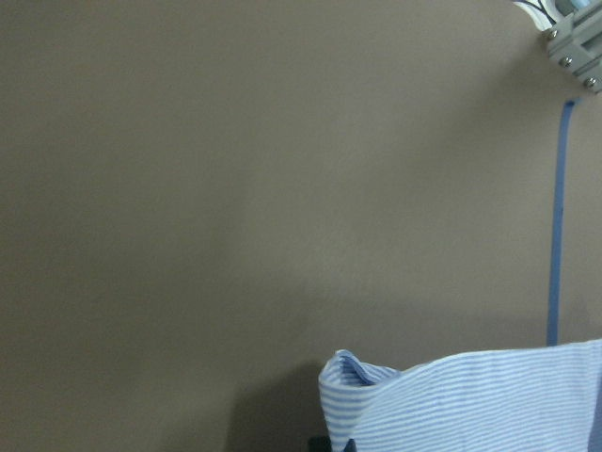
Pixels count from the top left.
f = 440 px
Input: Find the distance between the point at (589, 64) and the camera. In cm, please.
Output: 36.3
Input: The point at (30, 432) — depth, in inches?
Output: 6.1
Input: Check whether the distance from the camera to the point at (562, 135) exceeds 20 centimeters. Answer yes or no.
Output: Yes.
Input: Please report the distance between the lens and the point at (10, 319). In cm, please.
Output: 16.2
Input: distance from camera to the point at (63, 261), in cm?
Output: 17.5
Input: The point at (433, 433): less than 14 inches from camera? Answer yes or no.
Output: Yes.
